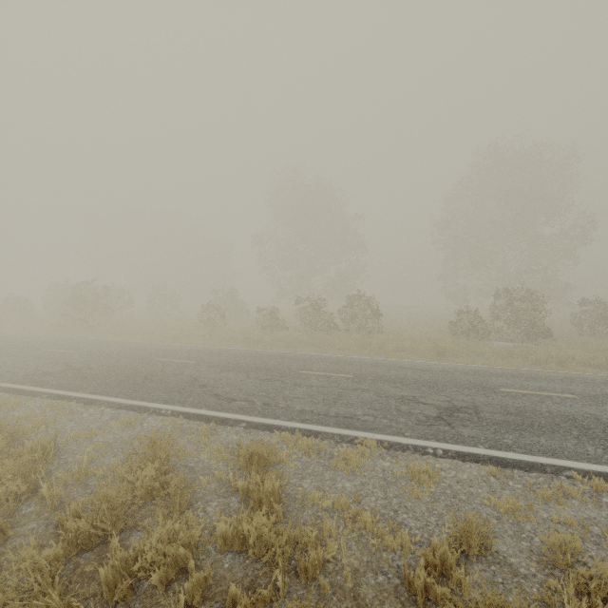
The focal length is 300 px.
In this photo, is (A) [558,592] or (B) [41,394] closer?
(A) [558,592]

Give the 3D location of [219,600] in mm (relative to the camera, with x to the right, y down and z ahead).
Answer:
(-816, 2882, 2951)

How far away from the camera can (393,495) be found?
4.45 m

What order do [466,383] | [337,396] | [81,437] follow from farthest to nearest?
1. [466,383]
2. [337,396]
3. [81,437]

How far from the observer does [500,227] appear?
3341cm

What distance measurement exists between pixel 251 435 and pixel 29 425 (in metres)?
4.53

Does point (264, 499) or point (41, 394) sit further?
point (41, 394)

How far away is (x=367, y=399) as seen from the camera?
7.71 metres

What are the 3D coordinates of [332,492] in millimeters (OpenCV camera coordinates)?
(414, 2789, 4496)

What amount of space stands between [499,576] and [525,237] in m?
34.6

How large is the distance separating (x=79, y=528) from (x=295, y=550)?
249 cm

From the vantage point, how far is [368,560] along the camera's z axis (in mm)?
3361

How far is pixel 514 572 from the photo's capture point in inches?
128

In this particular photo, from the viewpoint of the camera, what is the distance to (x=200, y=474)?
16.1 ft

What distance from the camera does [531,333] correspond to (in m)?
17.4

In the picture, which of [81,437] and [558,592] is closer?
[558,592]

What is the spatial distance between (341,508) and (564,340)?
20276 mm

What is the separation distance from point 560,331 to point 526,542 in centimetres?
2574

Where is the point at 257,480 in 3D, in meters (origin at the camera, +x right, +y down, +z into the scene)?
(-0.66, 2.53, 4.37)

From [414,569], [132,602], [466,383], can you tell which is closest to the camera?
[132,602]

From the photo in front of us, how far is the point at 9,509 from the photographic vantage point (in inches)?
158
